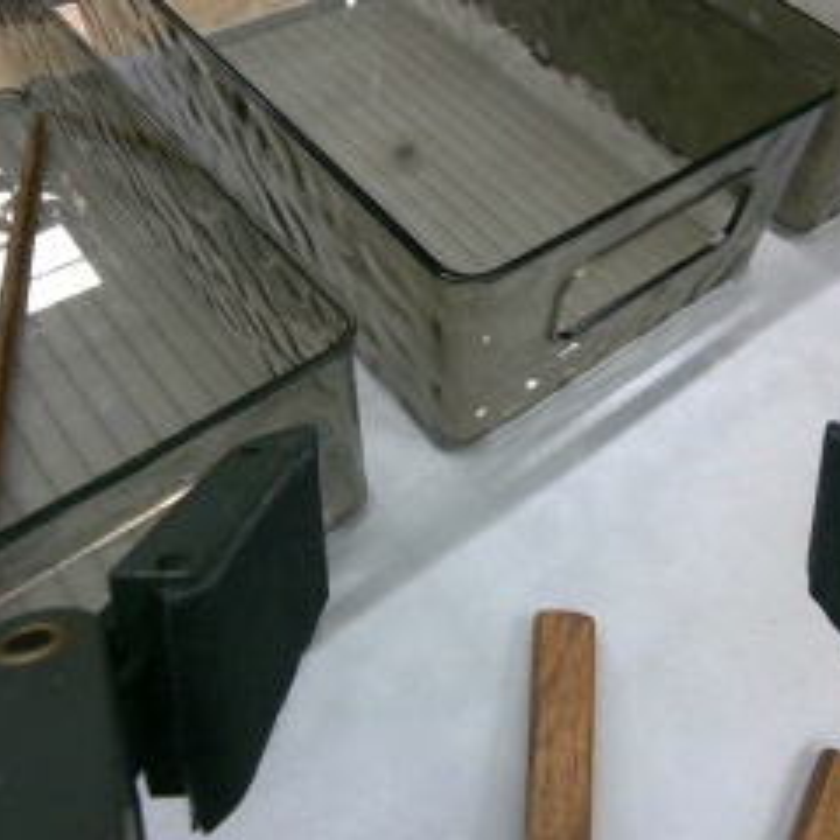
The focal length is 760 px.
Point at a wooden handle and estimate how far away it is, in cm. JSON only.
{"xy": [558, 761], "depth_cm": 17.6}
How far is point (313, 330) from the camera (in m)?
0.187
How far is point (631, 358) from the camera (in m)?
0.266
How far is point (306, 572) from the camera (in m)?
0.092
